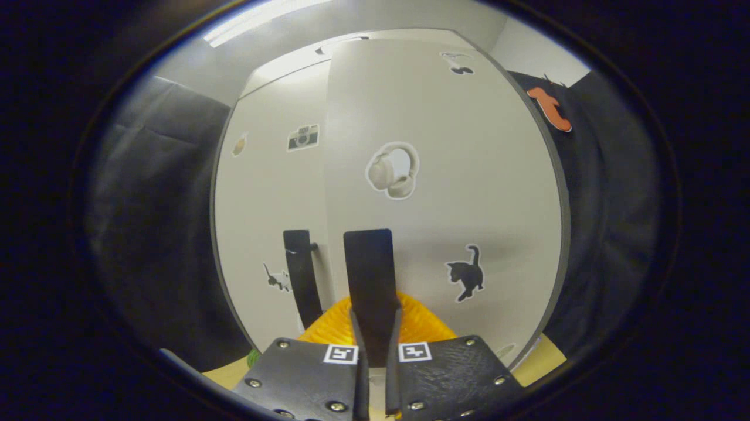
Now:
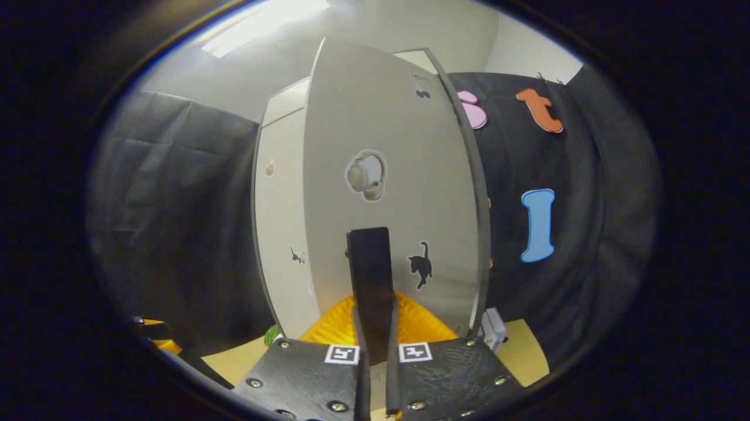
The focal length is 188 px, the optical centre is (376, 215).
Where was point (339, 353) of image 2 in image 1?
on the gripper
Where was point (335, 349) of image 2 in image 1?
on the gripper
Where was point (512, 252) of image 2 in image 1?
hidden
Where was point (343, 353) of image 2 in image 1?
on the gripper
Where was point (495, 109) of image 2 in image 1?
hidden
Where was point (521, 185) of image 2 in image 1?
hidden
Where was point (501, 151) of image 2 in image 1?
hidden
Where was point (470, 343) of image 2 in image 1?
on the gripper
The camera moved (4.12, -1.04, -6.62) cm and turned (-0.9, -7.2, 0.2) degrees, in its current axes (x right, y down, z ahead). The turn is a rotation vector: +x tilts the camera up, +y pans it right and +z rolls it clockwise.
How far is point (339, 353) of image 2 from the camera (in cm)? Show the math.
In image 1: it moves with the camera, so can't triangulate
Depth: about 6.0 cm
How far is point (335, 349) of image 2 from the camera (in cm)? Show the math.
In image 1: it moves with the camera, so can't triangulate
Depth: about 6.3 cm
